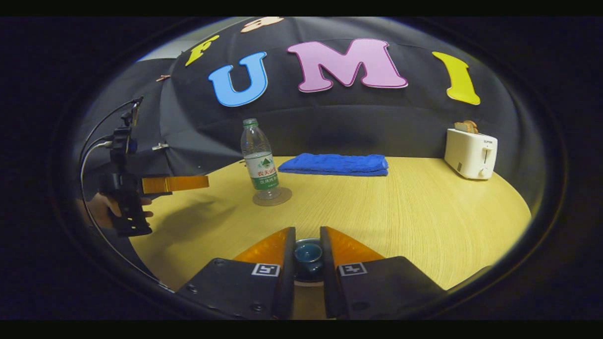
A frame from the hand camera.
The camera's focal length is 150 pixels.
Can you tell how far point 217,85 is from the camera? 52.0 centimeters.
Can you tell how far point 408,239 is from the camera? 15.3 centimeters.
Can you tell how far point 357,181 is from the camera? 37.4 centimeters.
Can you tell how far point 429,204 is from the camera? 21.0 centimeters.
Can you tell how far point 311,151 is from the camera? 64.3 centimeters.
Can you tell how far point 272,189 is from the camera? 34.9 centimeters.
